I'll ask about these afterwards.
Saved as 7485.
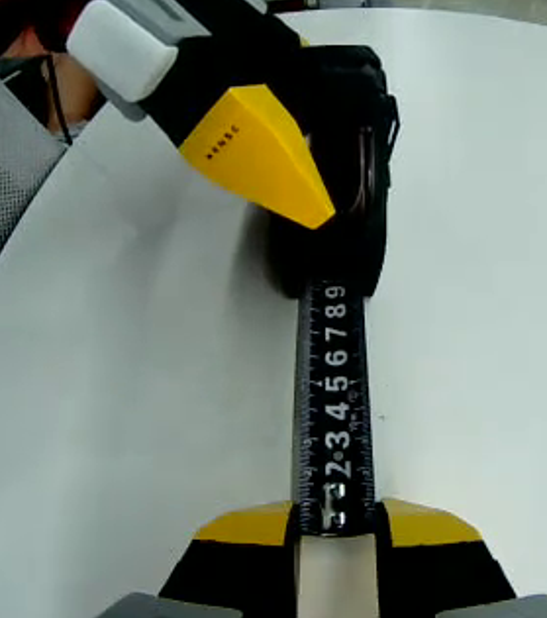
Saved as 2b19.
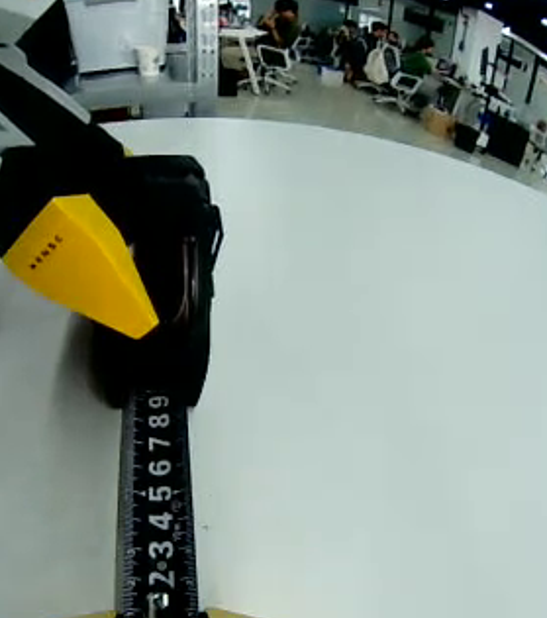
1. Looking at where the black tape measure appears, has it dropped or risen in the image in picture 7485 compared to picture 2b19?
risen
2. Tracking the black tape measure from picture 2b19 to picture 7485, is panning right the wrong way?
no
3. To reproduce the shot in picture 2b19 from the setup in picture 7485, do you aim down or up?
up
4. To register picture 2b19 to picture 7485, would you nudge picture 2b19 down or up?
up
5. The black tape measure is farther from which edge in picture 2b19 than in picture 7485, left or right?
right
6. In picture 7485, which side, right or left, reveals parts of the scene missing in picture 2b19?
left
